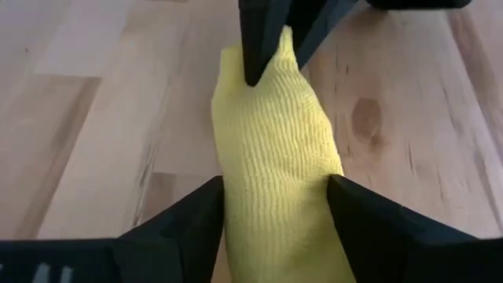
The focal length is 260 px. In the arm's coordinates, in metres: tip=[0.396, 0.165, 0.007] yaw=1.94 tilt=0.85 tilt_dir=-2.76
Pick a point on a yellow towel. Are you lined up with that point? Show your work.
Yellow towel: pixel (278, 156)
Going straight down, the gripper lands at: (277, 185)
Error right in the image ≈ -0.001 m
Error up in the image ≈ 0.007 m
Image right, in the arm's axes = (cos(yaw), sin(yaw)) = (cos(1.94), sin(1.94)) = (-0.361, 0.933)
Image up, in the arm's axes = (-sin(yaw), cos(yaw)) = (-0.933, -0.361)
Move = error right × image right + error up × image up = -0.001 × (-0.361, 0.933) + 0.007 × (-0.933, -0.361) = (-0.006, -0.003) m
Goal = tip + move = (0.396, 0.165) + (-0.006, -0.003) = (0.390, 0.162) m
Distance to move = √((-0.006)² + (-0.003)²) = 0.007 m
Lined up (within 0.02 m)? 0.007 < 0.02, so yes
